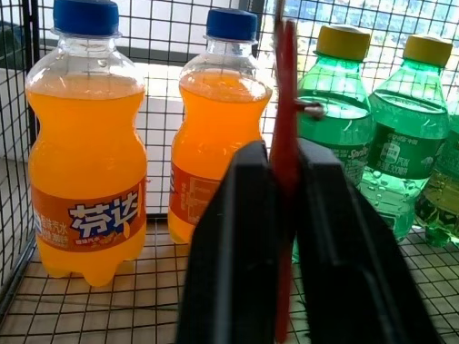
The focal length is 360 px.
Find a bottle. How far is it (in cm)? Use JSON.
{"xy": [85, 90], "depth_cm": 17.7}
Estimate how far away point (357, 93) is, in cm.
21.7
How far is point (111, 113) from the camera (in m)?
0.185
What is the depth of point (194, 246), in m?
0.064
